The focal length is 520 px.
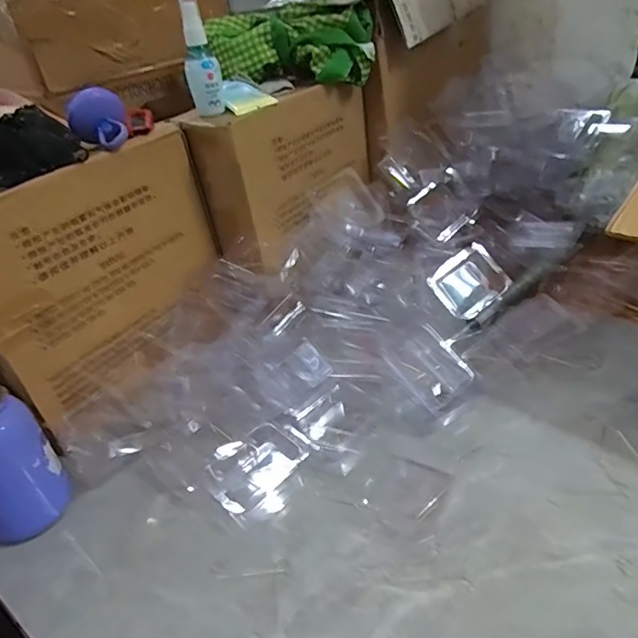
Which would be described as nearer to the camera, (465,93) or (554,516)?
(554,516)

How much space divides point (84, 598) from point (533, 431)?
416mm

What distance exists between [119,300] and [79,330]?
56 mm

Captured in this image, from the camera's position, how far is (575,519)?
16.19 inches

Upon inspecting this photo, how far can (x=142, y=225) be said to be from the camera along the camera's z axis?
58.3cm

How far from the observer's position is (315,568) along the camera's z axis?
0.414 m

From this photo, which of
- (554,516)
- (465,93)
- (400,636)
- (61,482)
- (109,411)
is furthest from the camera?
(465,93)

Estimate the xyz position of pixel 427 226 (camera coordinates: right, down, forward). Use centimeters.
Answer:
(14.5, -12.4, 68.4)

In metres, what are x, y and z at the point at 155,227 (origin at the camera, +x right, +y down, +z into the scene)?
(-0.189, -0.106, 0.597)

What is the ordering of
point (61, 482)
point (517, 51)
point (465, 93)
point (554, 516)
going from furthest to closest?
1. point (517, 51)
2. point (465, 93)
3. point (61, 482)
4. point (554, 516)

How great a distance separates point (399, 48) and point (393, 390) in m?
0.502

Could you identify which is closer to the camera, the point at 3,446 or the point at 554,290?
the point at 3,446

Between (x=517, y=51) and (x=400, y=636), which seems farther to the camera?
(x=517, y=51)

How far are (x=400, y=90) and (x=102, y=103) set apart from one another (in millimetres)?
435

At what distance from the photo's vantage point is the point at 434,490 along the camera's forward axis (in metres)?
0.451

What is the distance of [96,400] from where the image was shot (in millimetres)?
565

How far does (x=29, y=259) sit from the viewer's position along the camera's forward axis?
19.21 inches

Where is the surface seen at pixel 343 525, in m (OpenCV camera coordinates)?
(0.021, 0.173, 0.440)

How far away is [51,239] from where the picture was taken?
50.1cm

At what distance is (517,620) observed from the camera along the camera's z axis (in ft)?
1.170

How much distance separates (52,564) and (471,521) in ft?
1.175

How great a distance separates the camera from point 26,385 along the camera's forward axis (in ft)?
1.739

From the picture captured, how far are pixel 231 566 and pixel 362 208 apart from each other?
0.467 metres
